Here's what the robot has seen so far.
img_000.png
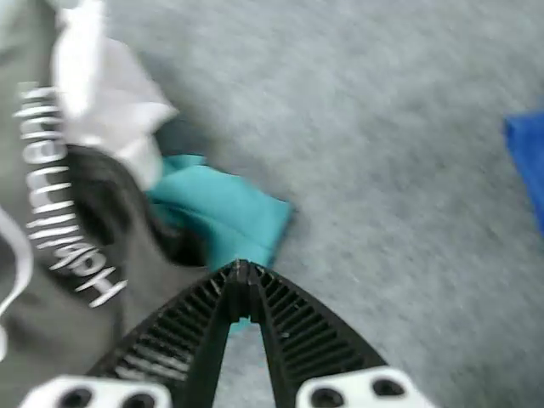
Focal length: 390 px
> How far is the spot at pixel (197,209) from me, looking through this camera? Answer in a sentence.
The spot at pixel (197,209) is at a depth of 21.3 cm.
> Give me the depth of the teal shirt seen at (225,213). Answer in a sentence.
Measured from the camera, the teal shirt seen at (225,213) is 21.6 cm away.
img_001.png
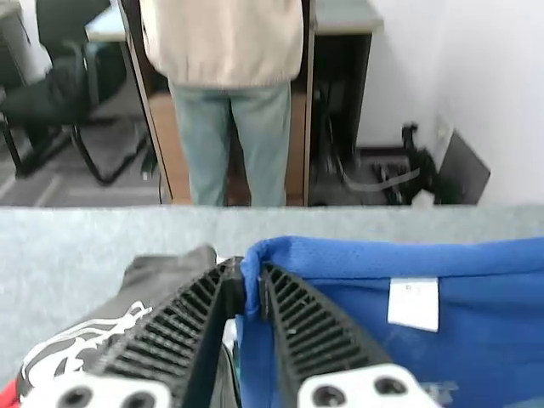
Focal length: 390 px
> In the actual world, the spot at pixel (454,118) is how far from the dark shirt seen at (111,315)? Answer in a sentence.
Measured in 3D, the distance from the spot at pixel (454,118) to the dark shirt seen at (111,315) is 149.2 cm.
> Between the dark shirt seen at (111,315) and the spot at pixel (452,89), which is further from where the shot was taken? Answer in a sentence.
Between the spot at pixel (452,89) and the dark shirt seen at (111,315), the one lying at greater depth is the spot at pixel (452,89).
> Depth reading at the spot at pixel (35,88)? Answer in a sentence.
Looking through the camera, the spot at pixel (35,88) is about 167.4 cm away.
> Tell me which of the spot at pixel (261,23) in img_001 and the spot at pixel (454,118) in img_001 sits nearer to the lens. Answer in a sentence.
Between the spot at pixel (261,23) in img_001 and the spot at pixel (454,118) in img_001, the one more in the foreground is the spot at pixel (261,23) in img_001.
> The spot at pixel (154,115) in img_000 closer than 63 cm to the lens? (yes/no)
yes
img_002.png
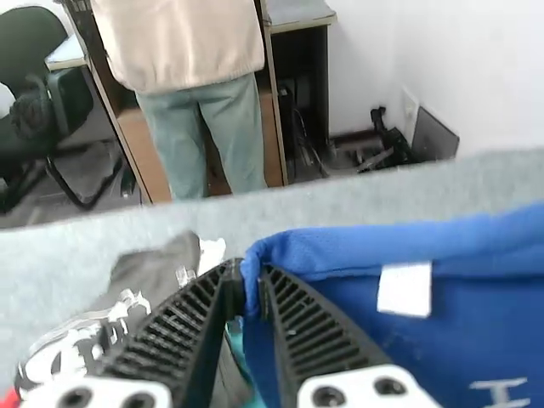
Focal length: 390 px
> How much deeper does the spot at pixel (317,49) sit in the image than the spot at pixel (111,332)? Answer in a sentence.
The depth gap between the spot at pixel (111,332) and the farther spot at pixel (317,49) is 140.2 cm.
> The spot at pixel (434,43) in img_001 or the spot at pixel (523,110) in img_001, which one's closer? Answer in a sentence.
In the depth comparison of the spot at pixel (523,110) in img_001 and the spot at pixel (434,43) in img_001, the closer one is the spot at pixel (523,110) in img_001.
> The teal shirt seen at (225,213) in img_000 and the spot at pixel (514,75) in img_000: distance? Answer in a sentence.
Taking depth into account, the teal shirt seen at (225,213) in img_000 and the spot at pixel (514,75) in img_000 are 19.4 cm apart.
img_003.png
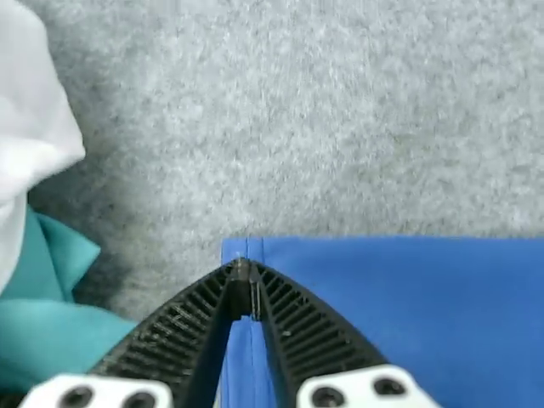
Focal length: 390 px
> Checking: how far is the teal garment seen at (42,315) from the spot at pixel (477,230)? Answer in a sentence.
As the crow flies, the teal garment seen at (42,315) to the spot at pixel (477,230) is 19.3 cm.
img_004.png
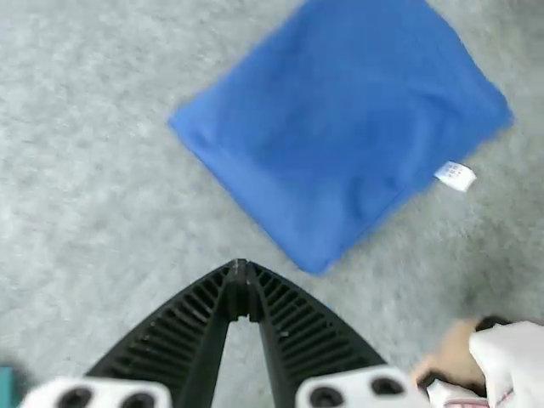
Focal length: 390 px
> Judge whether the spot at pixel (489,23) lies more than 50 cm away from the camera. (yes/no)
no
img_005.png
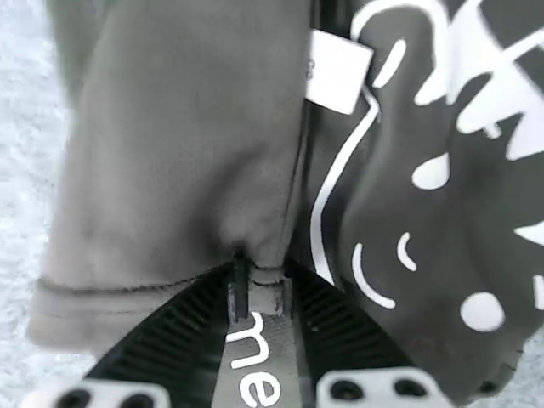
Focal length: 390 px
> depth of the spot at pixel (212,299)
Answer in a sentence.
The range from the camera to the spot at pixel (212,299) is 10.6 cm.
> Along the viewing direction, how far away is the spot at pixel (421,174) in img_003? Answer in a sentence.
Seen from the camera, the spot at pixel (421,174) in img_003 lies at a depth of 19.6 cm.
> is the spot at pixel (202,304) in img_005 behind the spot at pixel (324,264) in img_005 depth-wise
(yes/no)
no
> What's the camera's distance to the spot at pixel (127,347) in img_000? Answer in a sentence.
The distance from the camera to the spot at pixel (127,347) in img_000 is 8.6 cm.
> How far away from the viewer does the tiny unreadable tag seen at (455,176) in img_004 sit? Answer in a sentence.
Looking through the camera, the tiny unreadable tag seen at (455,176) in img_004 is about 26.3 cm away.
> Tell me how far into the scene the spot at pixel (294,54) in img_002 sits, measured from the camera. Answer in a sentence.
As far as I can tell, the spot at pixel (294,54) in img_002 is 180.0 cm from the camera.
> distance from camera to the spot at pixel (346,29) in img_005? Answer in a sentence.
Seen from the camera, the spot at pixel (346,29) in img_005 lies at a depth of 10.0 cm.
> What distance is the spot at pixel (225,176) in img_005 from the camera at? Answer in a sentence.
The spot at pixel (225,176) in img_005 lies at roughly 11.6 cm from the camera.
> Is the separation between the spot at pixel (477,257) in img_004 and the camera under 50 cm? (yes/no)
yes
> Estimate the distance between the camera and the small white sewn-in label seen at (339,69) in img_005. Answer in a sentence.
The small white sewn-in label seen at (339,69) in img_005 is at a depth of 10.2 cm.
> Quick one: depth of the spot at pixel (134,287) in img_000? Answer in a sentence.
From where the picture was taken, the spot at pixel (134,287) in img_000 is about 19.6 cm away.
